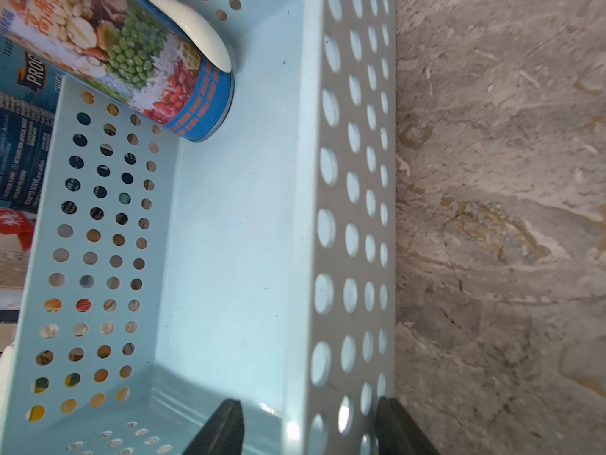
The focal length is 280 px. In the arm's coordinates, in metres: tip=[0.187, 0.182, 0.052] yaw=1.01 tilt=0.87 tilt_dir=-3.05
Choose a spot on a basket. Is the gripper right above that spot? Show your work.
Basket: at (211, 280)
Where the gripper would land: (314, 413)
Error right in the picture ≈ -0.117 m
Error up in the picture ≈ 0.051 m
Picture right, in the arm's axes = (cos(yaw), sin(yaw)) = (cos(1.01), sin(1.01)) = (0.532, 0.847)
Picture up, in the arm's axes = (-sin(yaw), cos(yaw)) = (-0.847, 0.532)
Move = error right × picture right + error up × picture up = -0.117 × (0.532, 0.847) + 0.051 × (-0.847, 0.532) = (-0.105, -0.072) m
New position = tip + move = (0.187, 0.182) + (-0.105, -0.072) = (0.082, 0.110) m
Distance to move = √((-0.105)² + (-0.072)²) = 0.127 m
Lined up (within 0.02 m)? 0.127 ≥ 0.02, so no
